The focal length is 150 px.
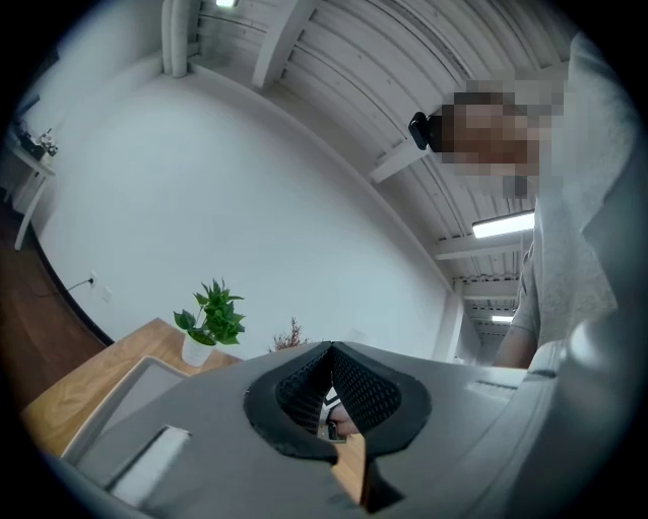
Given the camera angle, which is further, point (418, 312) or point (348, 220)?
point (418, 312)

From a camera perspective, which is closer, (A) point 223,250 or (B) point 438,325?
(A) point 223,250

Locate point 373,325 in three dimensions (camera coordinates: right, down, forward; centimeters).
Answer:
(50.6, 68.3, 146.5)

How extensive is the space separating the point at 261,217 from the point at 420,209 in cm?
195.4

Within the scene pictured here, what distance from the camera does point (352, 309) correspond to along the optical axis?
1.38m

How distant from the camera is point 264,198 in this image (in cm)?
116.2

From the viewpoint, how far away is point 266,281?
110.0 cm

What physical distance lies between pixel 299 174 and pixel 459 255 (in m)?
2.29

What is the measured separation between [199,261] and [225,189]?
0.59m

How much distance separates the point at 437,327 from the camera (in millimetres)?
2093

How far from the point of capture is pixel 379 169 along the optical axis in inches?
58.35

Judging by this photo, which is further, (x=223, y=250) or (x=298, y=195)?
(x=298, y=195)

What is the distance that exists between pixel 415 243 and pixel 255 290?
2010mm

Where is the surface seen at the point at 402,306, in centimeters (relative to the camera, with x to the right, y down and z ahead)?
(95.5, 57.0, 169.6)

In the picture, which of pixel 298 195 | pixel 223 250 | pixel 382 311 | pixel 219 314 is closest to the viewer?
pixel 219 314

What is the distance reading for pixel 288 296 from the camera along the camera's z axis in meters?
1.16

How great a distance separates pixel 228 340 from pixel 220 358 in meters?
0.14

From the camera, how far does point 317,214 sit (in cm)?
135.1

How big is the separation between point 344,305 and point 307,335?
0.43m

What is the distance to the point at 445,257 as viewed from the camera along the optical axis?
6.287 ft

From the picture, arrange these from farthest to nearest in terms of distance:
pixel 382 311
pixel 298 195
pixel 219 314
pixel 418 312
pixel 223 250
1. pixel 418 312
2. pixel 382 311
3. pixel 298 195
4. pixel 223 250
5. pixel 219 314

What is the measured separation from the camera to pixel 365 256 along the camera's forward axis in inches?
59.91

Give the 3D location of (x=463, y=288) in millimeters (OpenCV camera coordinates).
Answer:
(2600, 551, 2236)
